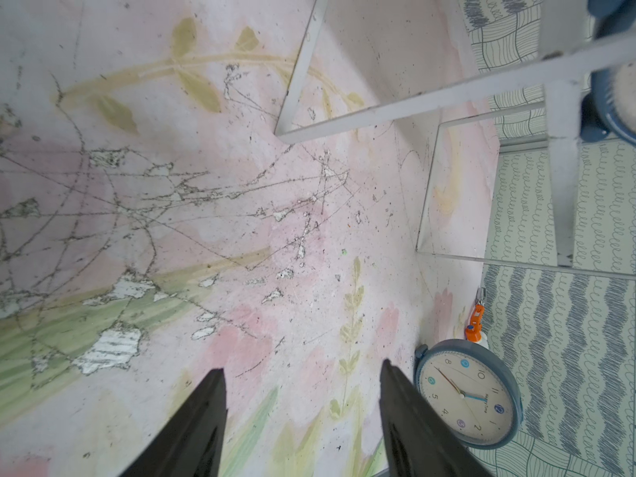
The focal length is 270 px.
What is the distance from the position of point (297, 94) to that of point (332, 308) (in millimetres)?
183

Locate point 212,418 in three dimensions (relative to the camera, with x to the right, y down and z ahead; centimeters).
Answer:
(-3.1, 4.9, 7.7)

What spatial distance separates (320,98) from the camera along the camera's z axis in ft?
0.77

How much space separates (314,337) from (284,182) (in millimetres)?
134

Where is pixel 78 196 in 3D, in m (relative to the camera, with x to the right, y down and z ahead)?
(-0.112, -0.018, 0.119)

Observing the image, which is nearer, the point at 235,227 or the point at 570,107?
the point at 570,107

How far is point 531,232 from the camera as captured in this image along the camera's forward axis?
29.20 inches

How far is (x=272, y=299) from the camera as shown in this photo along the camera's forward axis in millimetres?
208

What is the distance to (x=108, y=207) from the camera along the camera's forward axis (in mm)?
127

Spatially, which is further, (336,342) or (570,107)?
(336,342)

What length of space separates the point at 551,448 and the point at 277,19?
878mm

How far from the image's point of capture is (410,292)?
39.7cm

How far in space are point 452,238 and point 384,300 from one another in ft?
0.84

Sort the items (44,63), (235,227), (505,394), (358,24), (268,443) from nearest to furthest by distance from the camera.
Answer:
(44,63), (235,227), (268,443), (358,24), (505,394)

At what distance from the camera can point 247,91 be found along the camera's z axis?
18.0 cm

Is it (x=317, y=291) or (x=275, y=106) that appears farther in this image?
(x=317, y=291)

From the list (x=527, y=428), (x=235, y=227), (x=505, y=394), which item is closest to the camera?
(x=235, y=227)

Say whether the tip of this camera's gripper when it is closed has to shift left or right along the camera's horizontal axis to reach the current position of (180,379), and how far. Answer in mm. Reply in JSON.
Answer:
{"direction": "left", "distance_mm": 79}

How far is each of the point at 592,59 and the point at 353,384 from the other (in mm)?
298

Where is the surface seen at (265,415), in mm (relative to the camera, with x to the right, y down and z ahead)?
(-42, 130, 211)

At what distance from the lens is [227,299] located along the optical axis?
0.589 ft

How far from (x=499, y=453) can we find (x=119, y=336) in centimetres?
84.8

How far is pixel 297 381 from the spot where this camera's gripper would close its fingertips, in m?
0.15

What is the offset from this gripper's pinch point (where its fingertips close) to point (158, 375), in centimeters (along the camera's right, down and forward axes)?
(-8.7, 2.5, 5.4)

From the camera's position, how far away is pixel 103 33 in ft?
0.40

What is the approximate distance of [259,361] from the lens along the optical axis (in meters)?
0.20

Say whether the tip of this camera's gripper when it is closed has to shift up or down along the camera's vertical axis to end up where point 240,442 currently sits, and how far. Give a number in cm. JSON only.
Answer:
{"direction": "down", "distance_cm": 9.1}
